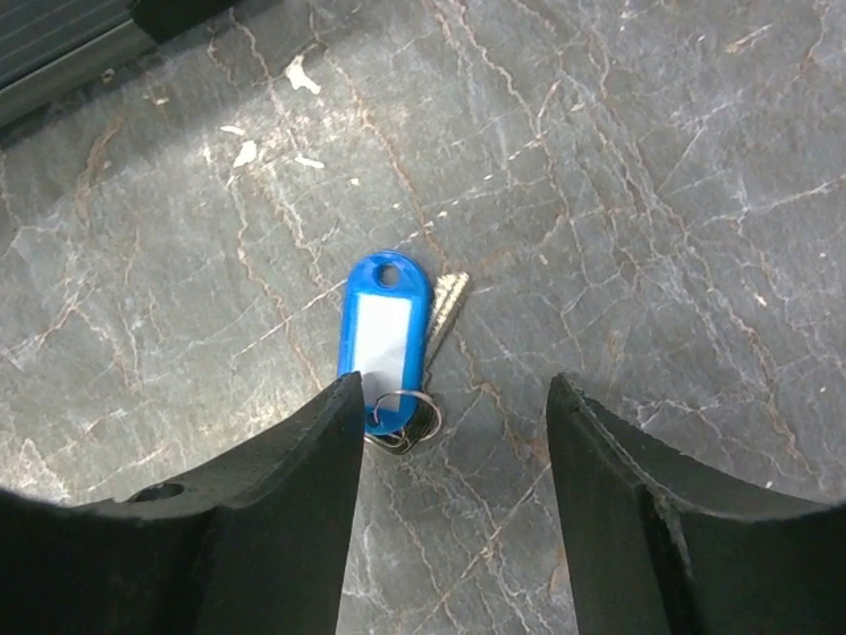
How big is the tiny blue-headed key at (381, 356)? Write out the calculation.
True size ~ 4.8 cm
Opposite edges: (373, 434), (392, 251)
Apparent size = sqrt((392 - 373)**2 + (434 - 251)**2) = 184 px
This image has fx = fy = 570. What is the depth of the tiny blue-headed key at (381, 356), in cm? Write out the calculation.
Depth = focal length * true size / apparent size = 570 * 4.8 / 184 = 14.9 cm
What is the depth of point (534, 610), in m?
0.161
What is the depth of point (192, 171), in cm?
15.2
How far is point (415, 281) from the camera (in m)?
0.147
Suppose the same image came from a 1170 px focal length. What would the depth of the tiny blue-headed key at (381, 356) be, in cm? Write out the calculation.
Depth = focal length * true size / apparent size = 1170 * 4.8 / 184 = 30.5 cm
